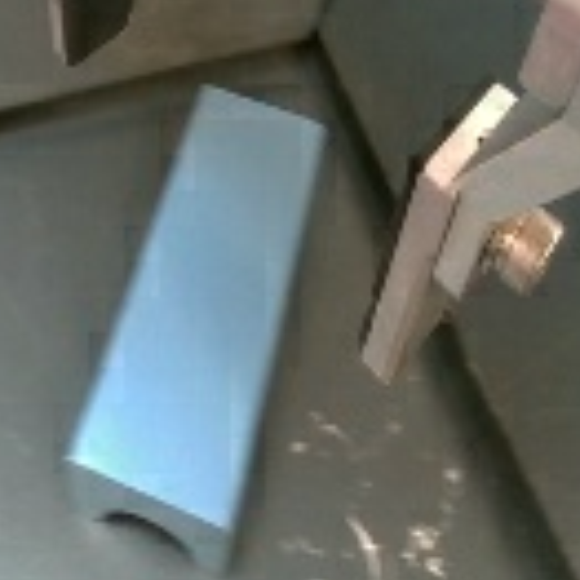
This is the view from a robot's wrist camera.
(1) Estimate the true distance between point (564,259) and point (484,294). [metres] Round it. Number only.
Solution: 0.02
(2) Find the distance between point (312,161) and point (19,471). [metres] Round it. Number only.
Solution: 0.10
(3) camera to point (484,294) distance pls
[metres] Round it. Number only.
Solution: 0.20
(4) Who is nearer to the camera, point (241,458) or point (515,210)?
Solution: point (515,210)
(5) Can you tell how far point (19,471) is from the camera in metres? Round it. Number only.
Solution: 0.17
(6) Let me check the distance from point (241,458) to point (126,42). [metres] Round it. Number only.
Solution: 0.12
